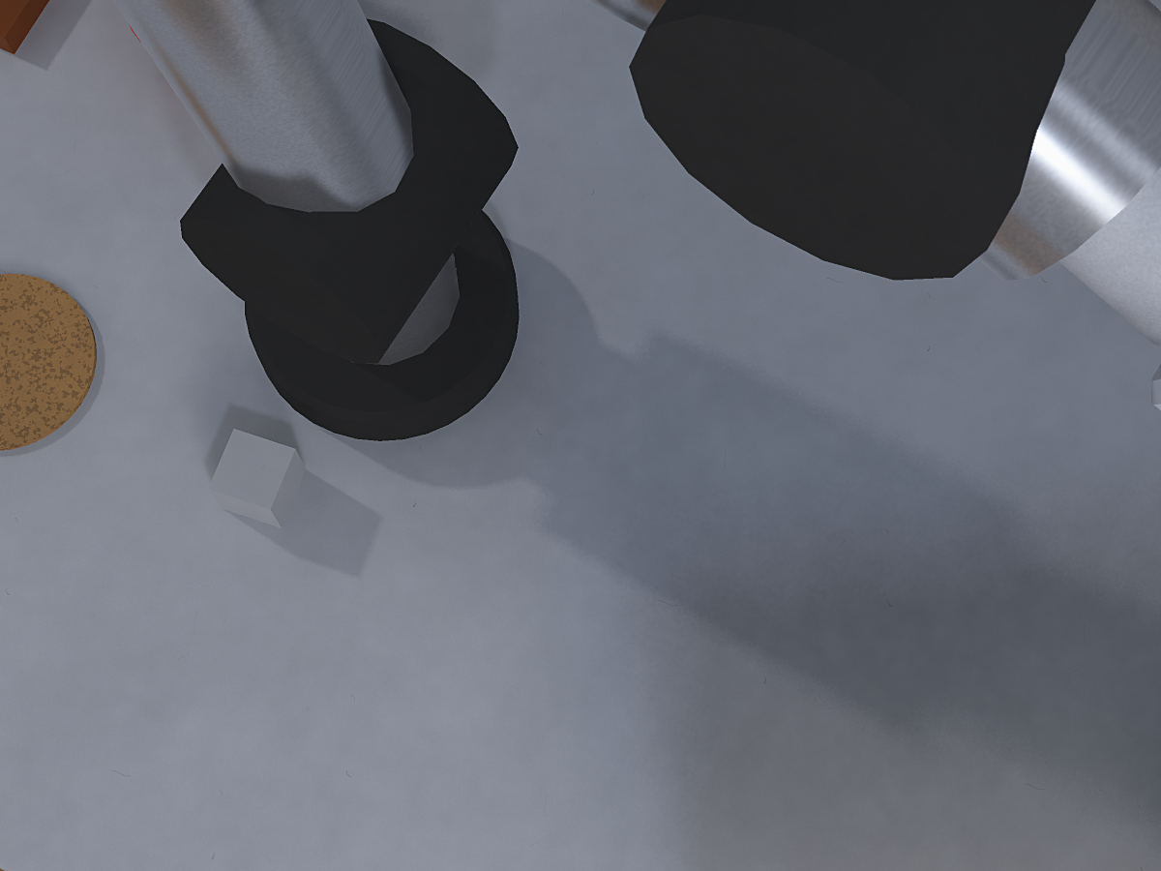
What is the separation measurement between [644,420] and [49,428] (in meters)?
0.29

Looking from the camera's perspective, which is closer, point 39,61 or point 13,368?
point 13,368

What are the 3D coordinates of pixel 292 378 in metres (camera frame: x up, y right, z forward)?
(0.027, -0.137, 0.868)

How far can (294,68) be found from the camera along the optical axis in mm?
653

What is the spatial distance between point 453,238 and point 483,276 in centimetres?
11.3

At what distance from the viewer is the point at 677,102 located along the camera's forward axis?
466mm

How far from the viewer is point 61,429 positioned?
35.35 inches

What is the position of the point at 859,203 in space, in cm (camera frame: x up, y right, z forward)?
(5.8, 7.0, 46.0)

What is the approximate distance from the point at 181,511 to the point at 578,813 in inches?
9.47

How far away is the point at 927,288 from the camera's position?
91.7cm

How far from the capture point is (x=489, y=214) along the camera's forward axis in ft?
3.06

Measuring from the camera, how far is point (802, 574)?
0.87 metres

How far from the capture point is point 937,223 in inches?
17.61

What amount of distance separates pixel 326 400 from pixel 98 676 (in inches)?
6.63

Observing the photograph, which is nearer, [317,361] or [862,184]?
[862,184]

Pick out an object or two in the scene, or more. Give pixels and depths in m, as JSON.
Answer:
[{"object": "cube", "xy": [257, 478], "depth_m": 0.855}]

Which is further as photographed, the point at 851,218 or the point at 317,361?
the point at 317,361

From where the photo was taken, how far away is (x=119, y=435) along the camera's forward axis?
0.90m
